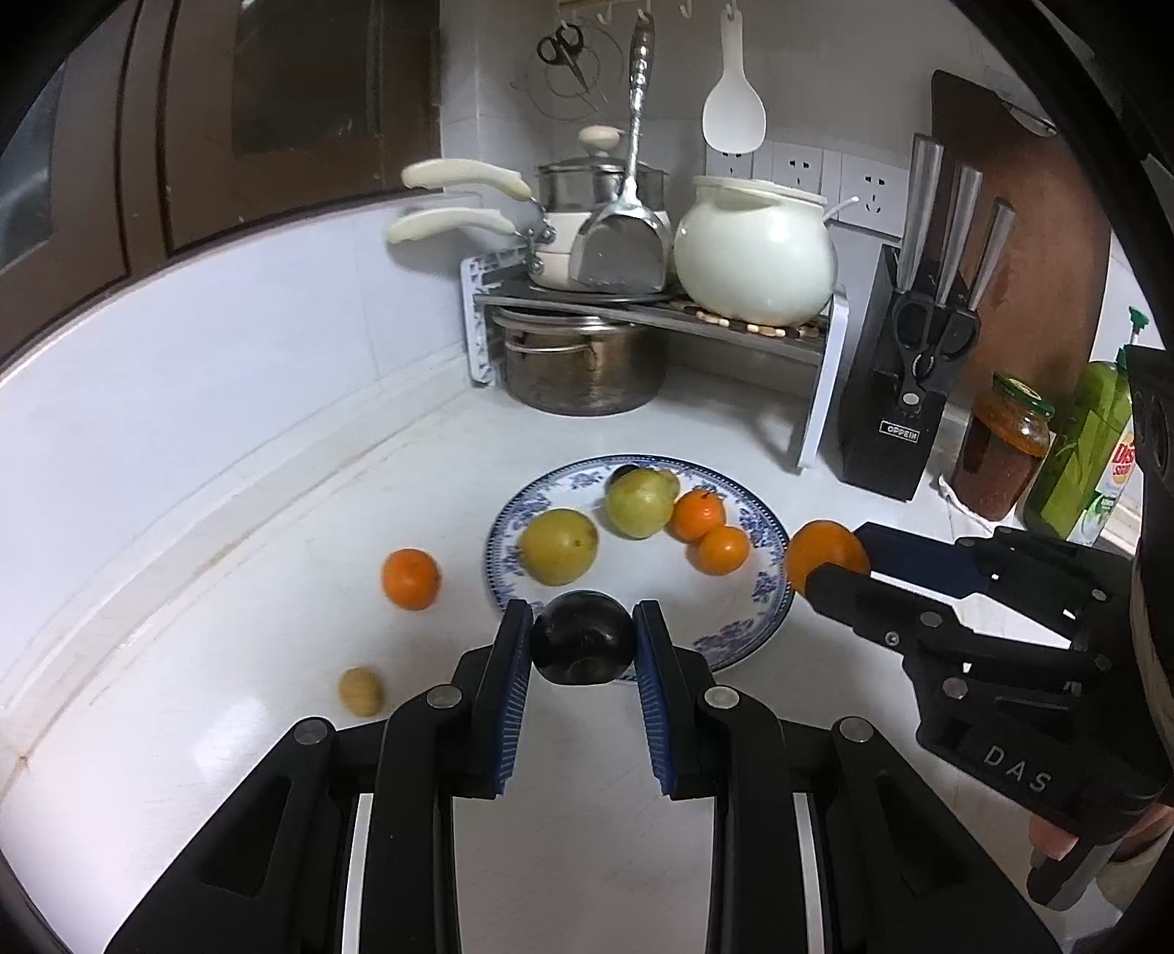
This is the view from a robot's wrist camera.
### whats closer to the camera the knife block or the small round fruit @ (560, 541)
small round fruit

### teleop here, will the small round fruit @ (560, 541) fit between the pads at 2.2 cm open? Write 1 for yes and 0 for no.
0

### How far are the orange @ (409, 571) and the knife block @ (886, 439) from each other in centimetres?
40.8

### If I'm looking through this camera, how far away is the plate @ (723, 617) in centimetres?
26.4

